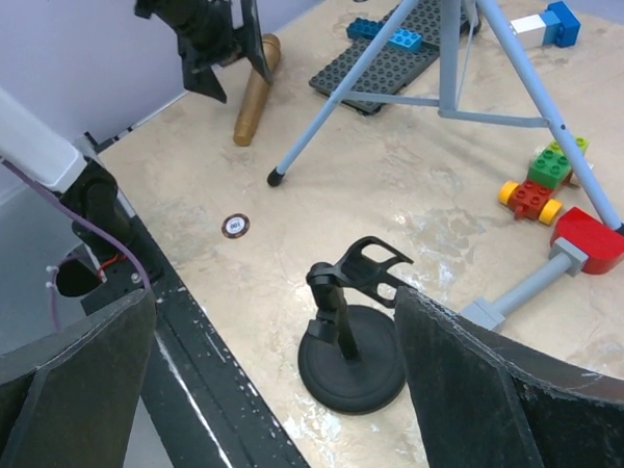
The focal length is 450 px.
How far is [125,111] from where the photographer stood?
32.20 inches

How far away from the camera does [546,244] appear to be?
1.659 feet

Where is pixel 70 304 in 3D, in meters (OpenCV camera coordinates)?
(-0.330, 0.096, 0.586)

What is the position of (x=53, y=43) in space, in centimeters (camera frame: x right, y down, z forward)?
(-40.6, -30.0, 67.8)

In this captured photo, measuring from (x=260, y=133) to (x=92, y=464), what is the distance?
648mm

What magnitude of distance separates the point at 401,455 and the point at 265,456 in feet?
0.426

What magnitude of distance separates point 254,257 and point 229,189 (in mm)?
130

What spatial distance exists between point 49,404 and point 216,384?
1.424 ft

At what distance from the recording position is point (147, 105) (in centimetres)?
83.8

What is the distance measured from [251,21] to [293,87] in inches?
6.19

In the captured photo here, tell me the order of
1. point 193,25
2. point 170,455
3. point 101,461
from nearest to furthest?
point 101,461 < point 170,455 < point 193,25

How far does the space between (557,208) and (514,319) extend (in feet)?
0.431

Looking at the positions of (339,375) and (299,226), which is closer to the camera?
(339,375)

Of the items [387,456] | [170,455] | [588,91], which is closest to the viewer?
[387,456]

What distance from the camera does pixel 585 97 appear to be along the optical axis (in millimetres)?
613

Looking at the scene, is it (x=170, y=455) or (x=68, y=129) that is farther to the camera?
(x=68, y=129)

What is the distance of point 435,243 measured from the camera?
534mm

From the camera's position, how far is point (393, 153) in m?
0.627

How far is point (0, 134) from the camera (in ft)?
1.409

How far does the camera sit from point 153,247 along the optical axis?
61.7cm

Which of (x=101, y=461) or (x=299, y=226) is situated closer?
(x=101, y=461)

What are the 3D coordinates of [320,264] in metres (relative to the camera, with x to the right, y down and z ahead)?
(0.006, 0.022, 0.326)

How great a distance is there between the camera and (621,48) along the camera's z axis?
25.49 inches
